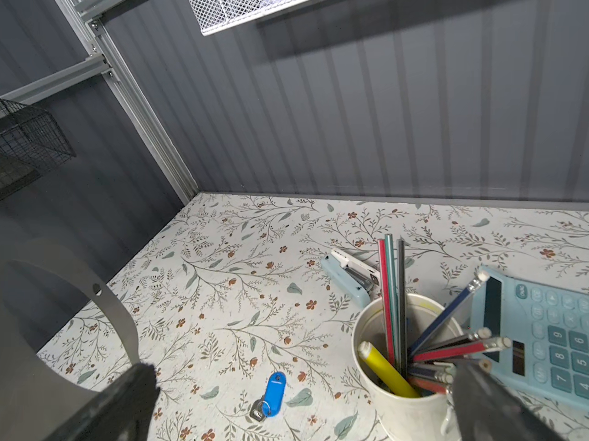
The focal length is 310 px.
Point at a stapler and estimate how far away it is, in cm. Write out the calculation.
Pixel: (353, 275)
Endpoints: (339, 287), (363, 262)
Apparent size = sqrt((363 - 339)^2 + (287 - 262)^2) = 35 px
Physical size: about 5.1 cm
Depth = focal length * physical size / apparent size = 310 * 5.1 / 35 = 45.2 cm
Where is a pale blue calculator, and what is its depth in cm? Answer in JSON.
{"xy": [574, 358], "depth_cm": 29.5}
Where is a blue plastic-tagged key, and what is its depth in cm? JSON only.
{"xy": [274, 395], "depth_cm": 38.2}
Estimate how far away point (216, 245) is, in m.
0.669
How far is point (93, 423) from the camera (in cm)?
6.9
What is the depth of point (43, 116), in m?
0.618
